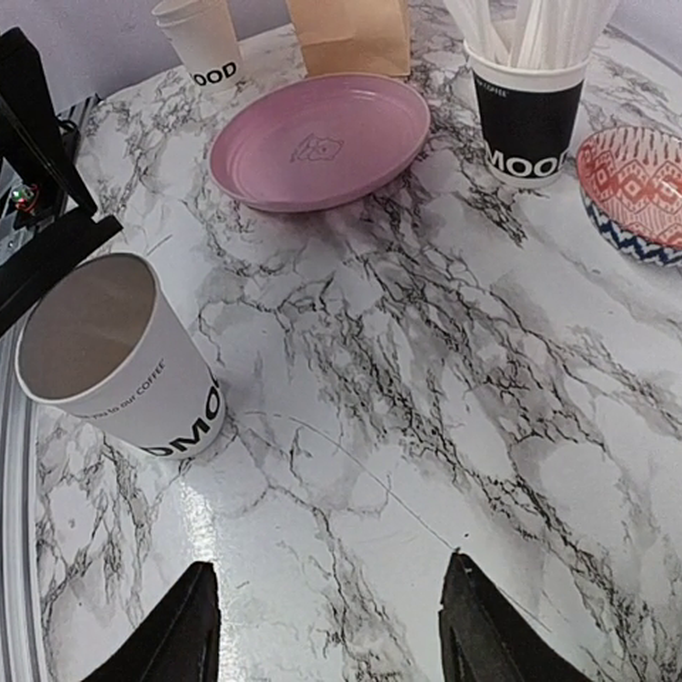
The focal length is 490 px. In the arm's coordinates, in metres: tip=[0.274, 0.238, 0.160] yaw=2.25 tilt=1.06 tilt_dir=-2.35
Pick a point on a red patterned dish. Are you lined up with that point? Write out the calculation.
Red patterned dish: pixel (654, 183)
Where the gripper would land if it went straight down: (391, 609)
Offset right in the image ≈ 0.223 m
Offset up in the image ≈ 0.246 m
Image right, in the arm's axes = (cos(yaw), sin(yaw)) = (cos(2.25), sin(2.25)) = (-0.628, 0.778)
Image up, in the arm's axes = (-sin(yaw), cos(yaw)) = (-0.778, -0.628)
Move = offset right × image right + offset up × image up = 0.223 × (-0.628, 0.778) + 0.246 × (-0.778, -0.628) = (-0.331, 0.019) m
Goal = tip + move = (0.274, 0.238) + (-0.331, 0.019) = (-0.057, 0.257) m
Length of the move = √((-0.331)² + 0.019²) = 0.332 m
Lined up (within 0.02 m)? 0.332 ≥ 0.02, so no
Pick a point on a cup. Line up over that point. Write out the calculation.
Cup: pixel (130, 375)
Where the gripper would land if it went straight down: (391, 609)
Offset right in the image ≈ -0.096 m
Offset up in the image ≈ 0.091 m
Image right, in the arm's axes = (cos(yaw), sin(yaw)) = (cos(2.25), sin(2.25)) = (-0.628, 0.778)
Image up, in the arm's axes = (-sin(yaw), cos(yaw)) = (-0.778, -0.628)
Move = offset right × image right + offset up × image up = -0.096 × (-0.628, 0.778) + 0.091 × (-0.778, -0.628) = (-0.011, -0.132) m
Goal = tip + move = (0.274, 0.238) + (-0.011, -0.132) = (0.263, 0.106) m
Length of the move = √((-0.011)² + (-0.132)²) = 0.132 m
Lined up before the move (within 0.02 m)? 0.132 ≥ 0.02, so no
